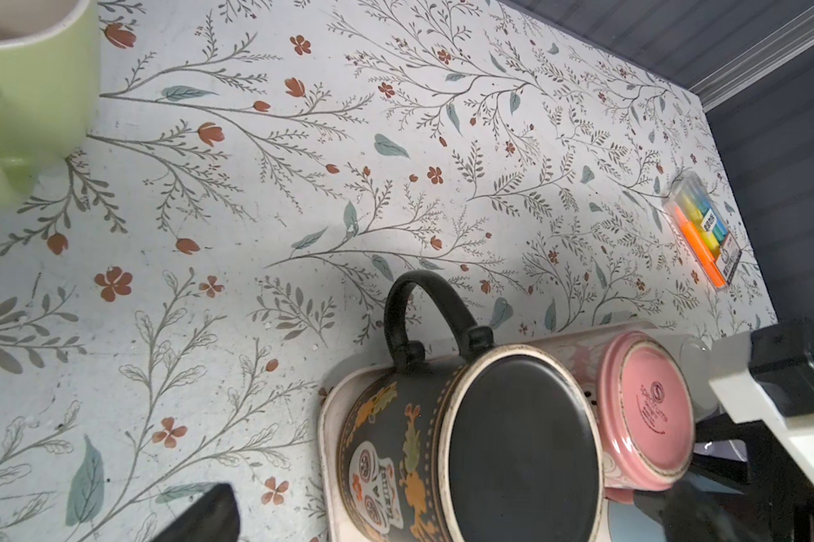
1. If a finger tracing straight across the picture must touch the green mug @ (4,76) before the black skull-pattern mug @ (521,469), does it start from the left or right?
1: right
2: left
2
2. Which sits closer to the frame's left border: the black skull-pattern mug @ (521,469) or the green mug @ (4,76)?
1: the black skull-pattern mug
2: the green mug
2
